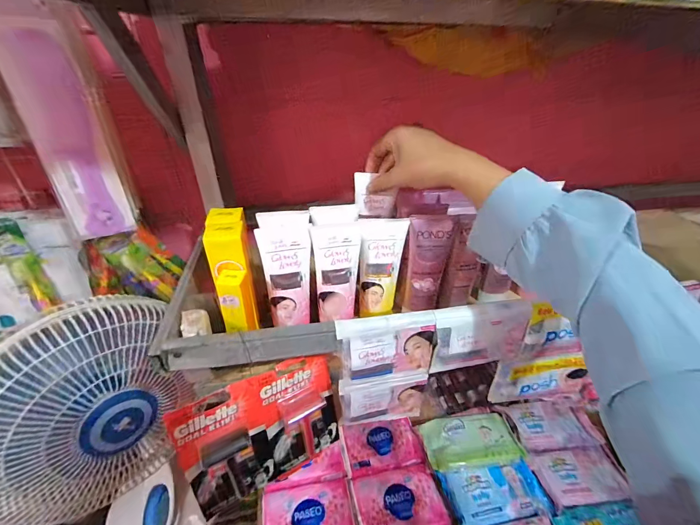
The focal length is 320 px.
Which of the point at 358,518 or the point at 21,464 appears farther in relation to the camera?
the point at 358,518

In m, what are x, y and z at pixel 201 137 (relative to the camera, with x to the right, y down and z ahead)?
(-0.199, -0.167, 0.429)

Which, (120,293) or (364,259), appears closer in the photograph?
(364,259)

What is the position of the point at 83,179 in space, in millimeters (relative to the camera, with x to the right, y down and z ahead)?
(-314, -97, 376)

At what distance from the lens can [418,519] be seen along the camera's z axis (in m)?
0.564

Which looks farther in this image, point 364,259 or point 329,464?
point 329,464

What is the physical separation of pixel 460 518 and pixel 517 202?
57.3 centimetres

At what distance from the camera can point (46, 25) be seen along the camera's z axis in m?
0.315

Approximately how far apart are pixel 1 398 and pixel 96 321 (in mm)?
121

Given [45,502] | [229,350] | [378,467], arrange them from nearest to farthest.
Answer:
[229,350]
[45,502]
[378,467]

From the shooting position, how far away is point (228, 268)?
35.0 centimetres

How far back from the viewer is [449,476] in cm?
59.6

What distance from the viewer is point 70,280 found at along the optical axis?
0.496 meters

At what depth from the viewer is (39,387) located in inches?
16.04

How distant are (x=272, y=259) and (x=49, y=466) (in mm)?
439

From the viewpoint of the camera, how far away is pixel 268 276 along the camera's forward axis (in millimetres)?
358

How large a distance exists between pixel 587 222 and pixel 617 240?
0.024 meters

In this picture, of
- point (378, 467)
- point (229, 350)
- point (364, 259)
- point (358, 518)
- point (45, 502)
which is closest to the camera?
point (229, 350)

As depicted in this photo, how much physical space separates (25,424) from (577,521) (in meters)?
0.842

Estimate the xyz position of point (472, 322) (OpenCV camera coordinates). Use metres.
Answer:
(0.138, 0.068, 0.359)

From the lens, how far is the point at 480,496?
0.578 metres

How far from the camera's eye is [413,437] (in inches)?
27.04

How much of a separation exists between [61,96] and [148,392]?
1.387 ft
